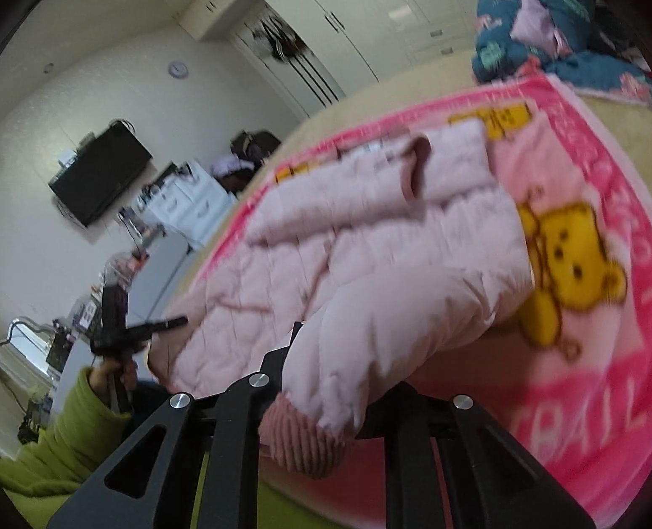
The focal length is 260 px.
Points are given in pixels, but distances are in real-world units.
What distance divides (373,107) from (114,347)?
1.18 metres

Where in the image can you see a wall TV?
(99, 175)

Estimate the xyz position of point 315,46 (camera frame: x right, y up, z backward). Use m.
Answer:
(-0.096, 2.268, -1.962)

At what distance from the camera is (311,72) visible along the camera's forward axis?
2.61 m

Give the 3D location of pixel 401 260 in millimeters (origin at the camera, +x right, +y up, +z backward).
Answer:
(85, 5, -283)

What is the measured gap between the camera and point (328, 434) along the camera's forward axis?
65 mm

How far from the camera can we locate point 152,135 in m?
1.61

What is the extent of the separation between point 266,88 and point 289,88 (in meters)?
0.36

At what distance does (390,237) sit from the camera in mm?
322

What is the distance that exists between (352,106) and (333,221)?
1.11 metres

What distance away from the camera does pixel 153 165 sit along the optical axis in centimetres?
164.0

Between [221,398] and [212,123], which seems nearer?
[221,398]

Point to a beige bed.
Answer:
(618,117)

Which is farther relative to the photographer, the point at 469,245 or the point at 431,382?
the point at 469,245

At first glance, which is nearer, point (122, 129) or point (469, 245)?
point (469, 245)

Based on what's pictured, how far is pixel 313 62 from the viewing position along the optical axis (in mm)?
2489

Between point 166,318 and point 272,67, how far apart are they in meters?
3.54

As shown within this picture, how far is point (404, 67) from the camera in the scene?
75.09 inches

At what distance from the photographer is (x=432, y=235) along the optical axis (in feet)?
0.93

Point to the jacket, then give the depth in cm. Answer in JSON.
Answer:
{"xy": [365, 251], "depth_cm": 33.2}
